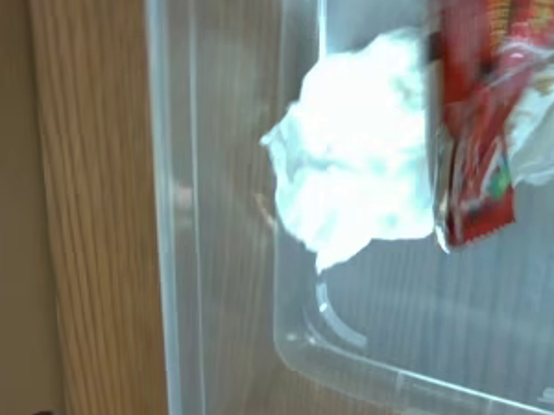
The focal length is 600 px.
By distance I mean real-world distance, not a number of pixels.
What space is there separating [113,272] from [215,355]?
0.16m

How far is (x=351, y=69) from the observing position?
23.8 centimetres

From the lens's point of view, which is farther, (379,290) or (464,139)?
(379,290)

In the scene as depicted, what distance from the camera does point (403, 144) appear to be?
234 mm

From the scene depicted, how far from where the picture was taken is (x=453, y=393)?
29.1 cm

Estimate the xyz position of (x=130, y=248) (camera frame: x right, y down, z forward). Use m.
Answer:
(-0.088, 0.025, 0.378)

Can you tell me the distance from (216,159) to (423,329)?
5.40 inches

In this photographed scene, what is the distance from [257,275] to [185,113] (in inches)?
3.98

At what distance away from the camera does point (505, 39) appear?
190 millimetres

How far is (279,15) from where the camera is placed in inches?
10.40

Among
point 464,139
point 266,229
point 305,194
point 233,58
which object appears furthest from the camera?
point 266,229

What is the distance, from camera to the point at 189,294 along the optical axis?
0.23 meters

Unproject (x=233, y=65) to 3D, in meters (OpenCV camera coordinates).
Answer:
(-0.016, -0.054, 0.232)

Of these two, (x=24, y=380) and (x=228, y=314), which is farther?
(x=24, y=380)

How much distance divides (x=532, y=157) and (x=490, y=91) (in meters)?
0.03

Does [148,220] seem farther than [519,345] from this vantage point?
Yes

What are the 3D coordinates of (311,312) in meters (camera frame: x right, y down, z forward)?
(0.019, 0.056, 0.319)

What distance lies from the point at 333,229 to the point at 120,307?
0.621 ft

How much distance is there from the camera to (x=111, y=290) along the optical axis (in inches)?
15.62

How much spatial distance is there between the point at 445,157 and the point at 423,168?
25mm

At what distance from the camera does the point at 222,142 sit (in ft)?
0.76

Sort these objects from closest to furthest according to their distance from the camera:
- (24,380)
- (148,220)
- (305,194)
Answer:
(305,194) < (148,220) < (24,380)

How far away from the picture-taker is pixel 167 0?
19.4 centimetres
